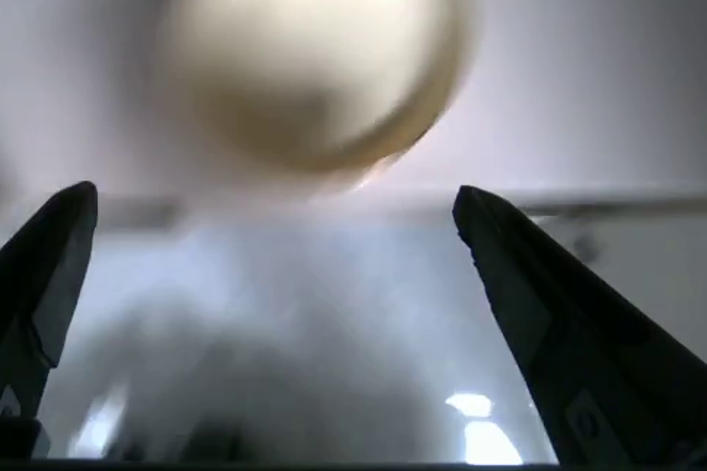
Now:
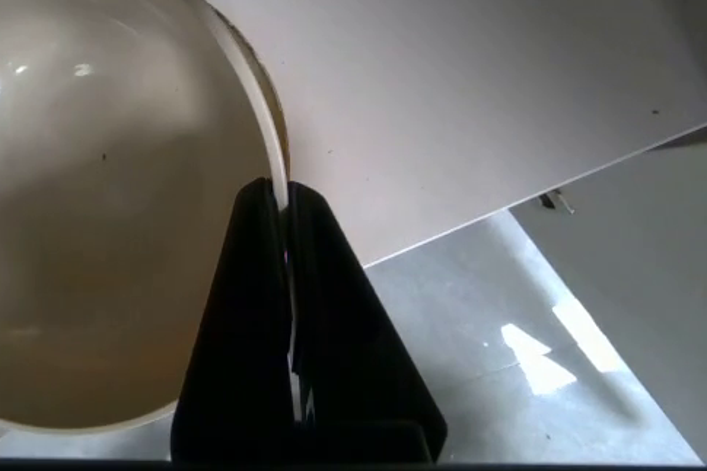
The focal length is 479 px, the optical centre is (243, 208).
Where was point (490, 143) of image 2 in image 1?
[595, 133]
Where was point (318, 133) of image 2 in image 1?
[468, 78]
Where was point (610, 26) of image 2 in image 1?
out of view
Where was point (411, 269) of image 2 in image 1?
[424, 284]
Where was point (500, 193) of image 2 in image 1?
[586, 172]
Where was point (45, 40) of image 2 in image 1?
out of view
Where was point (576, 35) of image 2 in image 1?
[696, 80]
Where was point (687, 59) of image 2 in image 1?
out of view
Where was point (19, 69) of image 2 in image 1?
out of view
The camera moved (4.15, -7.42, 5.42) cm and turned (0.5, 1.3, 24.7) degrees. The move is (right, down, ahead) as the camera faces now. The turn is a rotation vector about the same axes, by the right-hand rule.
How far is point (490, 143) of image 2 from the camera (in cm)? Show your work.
Match in image 1: (595, 133)
Lens distortion: small
Without the rotation = (595, 133) rotated by (-0.5, -1.3, -24.7) degrees = (517, 3)
Parallax in y = 3 - 143 = -140 px
Pixels from centre = 3 - 208 = -205 px
Depth = (focal length × move down - pixels from centre × move ahead) / parallax = (479 × (-7.42) - (-205) × 5.42) / (-140) = (-3554.18 - (-1111.1)) / (-140) = -2443.08 / (-140) = 17.5 cm
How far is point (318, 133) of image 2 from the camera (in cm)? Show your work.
Match in image 1: (468, 78)
Lens distortion: small
Without the rotation = (468, 78) rotated by (-0.5, -1.3, -24.7) degrees = (382, 5)
Parallax in y = 5 - 133 = -128 px
Pixels from centre = 5 - 208 = -203 px
Depth = (focal length × move down - pixels from centre × move ahead) / parallax = (479 × (-7.42) - (-203) × 5.42) / (-128) = (-3554.18 - (-1100.26)) / (-128) = -2453.92 / (-128) = 19.2 cm
